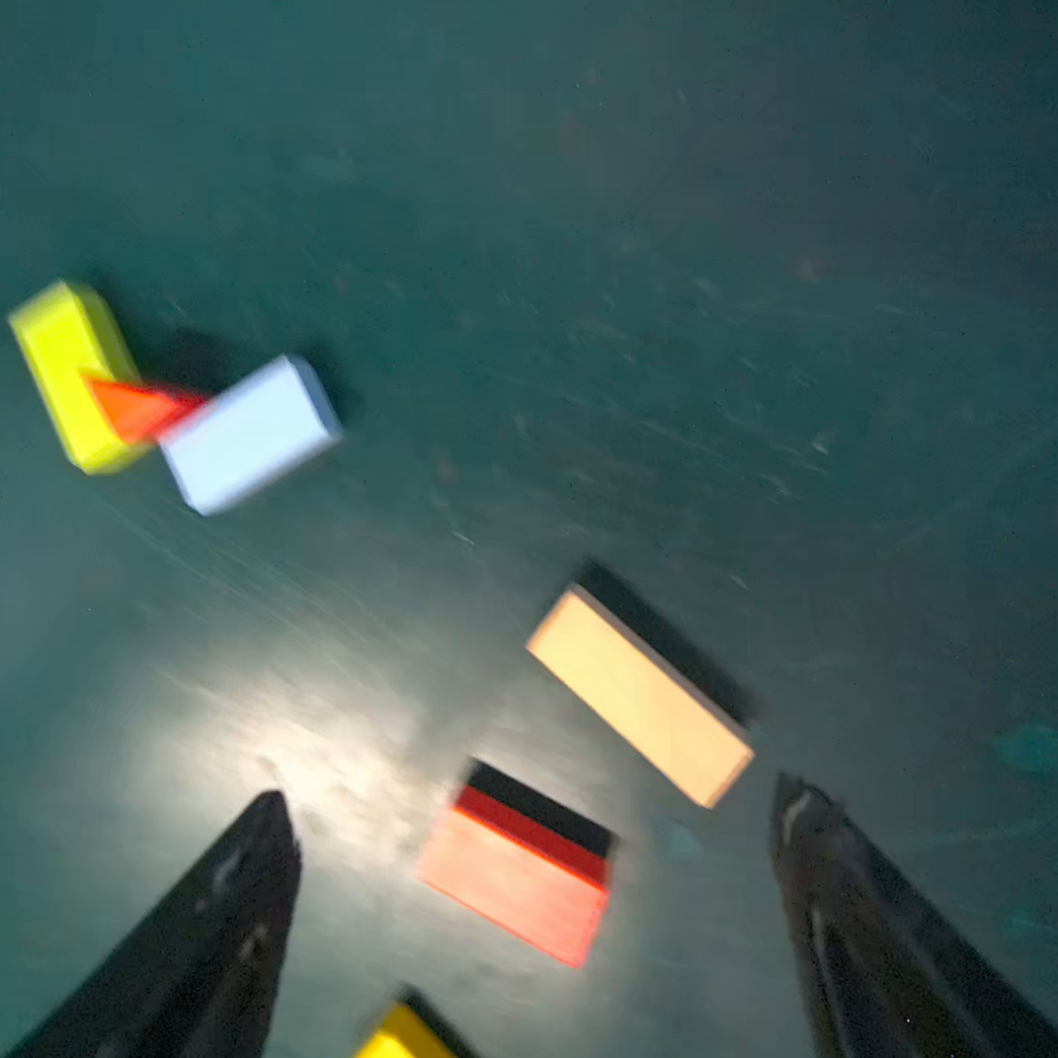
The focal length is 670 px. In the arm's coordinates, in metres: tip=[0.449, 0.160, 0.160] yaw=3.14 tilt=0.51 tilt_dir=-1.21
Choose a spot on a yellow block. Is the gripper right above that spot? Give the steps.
Yellow block: at (65, 325)
Where the gripper would land: (611, 649)
Error right in the picture ≈ -0.214 m
Error up in the picture ≈ 0.110 m
Picture right, in the arm's axes = (cos(yaw), sin(yaw)) = (cos(3.14), sin(3.14)) = (-1.000, 0.002)
Picture up, in the arm's axes = (-sin(yaw), cos(yaw)) = (-0.002, -1.000)
Move = error right × picture right + error up × picture up = -0.214 × (-1.000, 0.002) + 0.110 × (-0.002, -1.000) = (0.214, -0.110) m
New position = tip + move = (0.449, 0.160) + (0.214, -0.110) = (0.663, 0.050) m
Length of the move = √(0.214² + (-0.110)²) = 0.241 m
Lined up (within 0.02 m)? 0.241 ≥ 0.02, so no
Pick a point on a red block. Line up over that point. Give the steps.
Red block: at (494, 859)
Where the gripper would land: (611, 649)
Error right in the picture ≈ -0.041 m
Error up in the picture ≈ -0.072 m
Picture right, in the arm's axes = (cos(yaw), sin(yaw)) = (cos(3.14), sin(3.14)) = (-1.000, 0.002)
Picture up, in the arm's axes = (-sin(yaw), cos(yaw)) = (-0.002, -1.000)
Move = error right × picture right + error up × picture up = -0.041 × (-1.000, 0.002) + (-0.072) × (-0.002, -1.000) = (0.041, 0.072) m
New position = tip + move = (0.449, 0.160) + (0.041, 0.072) = (0.490, 0.232) m
Length of the move = √(0.041² + 0.072²) = 0.083 m
Already lined up (within 0.02 m)? 0.083 ≥ 0.02, so no
